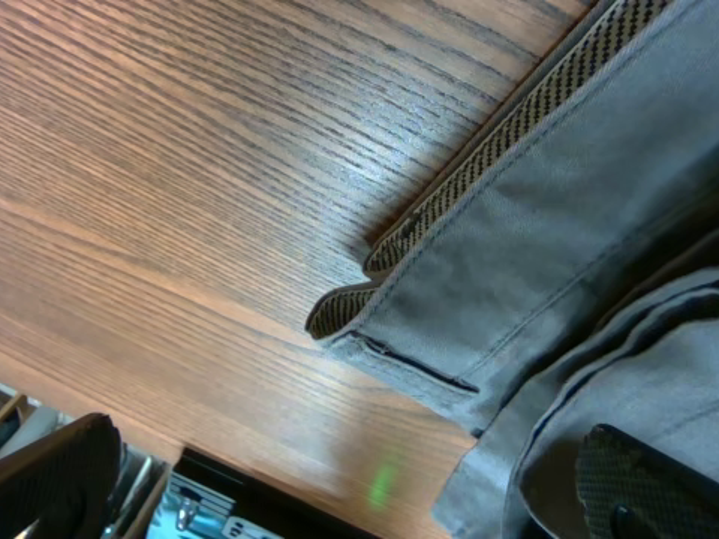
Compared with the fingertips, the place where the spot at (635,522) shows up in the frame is lower.
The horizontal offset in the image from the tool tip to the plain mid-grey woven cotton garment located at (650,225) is 7.8 centimetres to the right.
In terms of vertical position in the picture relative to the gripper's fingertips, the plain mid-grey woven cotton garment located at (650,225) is further up.
